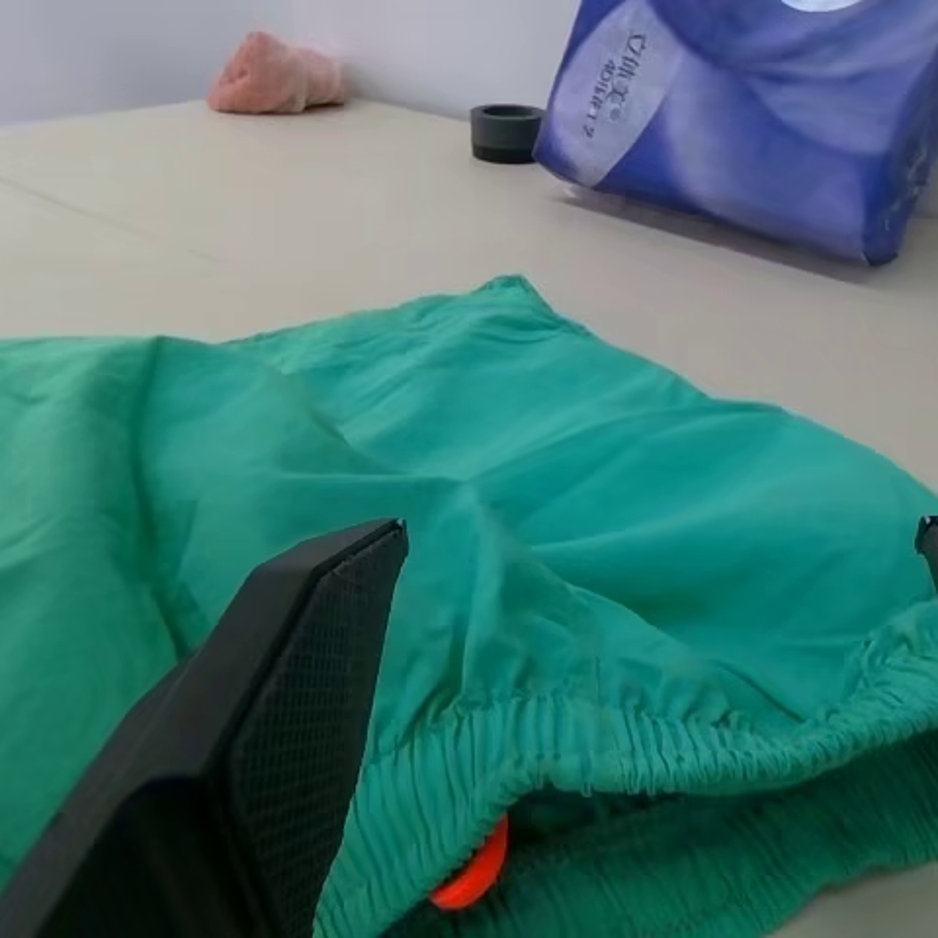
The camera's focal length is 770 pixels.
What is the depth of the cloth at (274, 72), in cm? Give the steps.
Physical size: about 10.8 cm
Edges: (223, 72), (341, 72)
Size in pixels = 341 - 223 = 118 px
Distance from the camera = focal length * physical size / size in pixels = 770 * 10.8 / 118 = 70.5 cm
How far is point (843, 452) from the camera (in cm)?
24.6
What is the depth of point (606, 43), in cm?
48.6
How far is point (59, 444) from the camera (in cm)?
17.2
